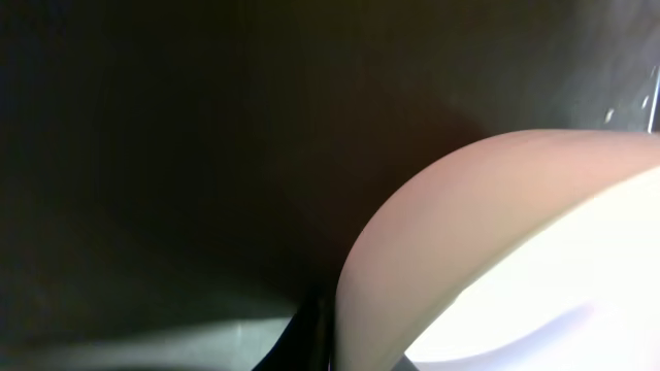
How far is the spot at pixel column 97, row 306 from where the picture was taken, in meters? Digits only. 0.074
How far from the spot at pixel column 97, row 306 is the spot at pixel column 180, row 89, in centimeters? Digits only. 5.2
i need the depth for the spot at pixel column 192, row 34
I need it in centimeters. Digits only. 6.1
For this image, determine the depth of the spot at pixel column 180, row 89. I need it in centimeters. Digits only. 6.3
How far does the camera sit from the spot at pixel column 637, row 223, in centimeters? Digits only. 9.8
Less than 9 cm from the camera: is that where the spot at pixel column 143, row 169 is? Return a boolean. True
